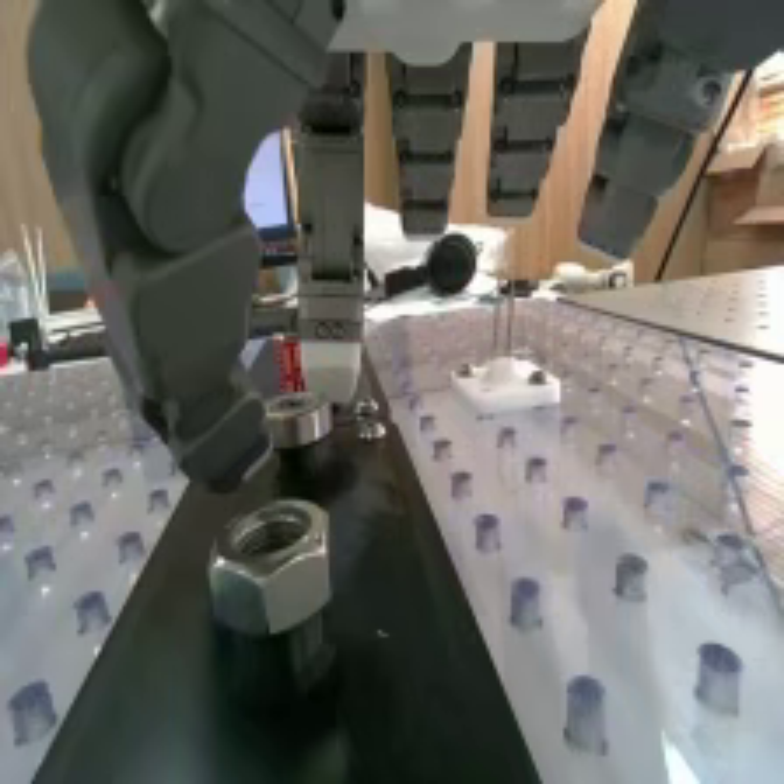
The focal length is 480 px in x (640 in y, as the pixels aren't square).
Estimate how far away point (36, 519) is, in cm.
15.4
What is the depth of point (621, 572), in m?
0.104
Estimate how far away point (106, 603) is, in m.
0.115
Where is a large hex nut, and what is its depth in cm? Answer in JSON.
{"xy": [271, 565], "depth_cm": 7.2}
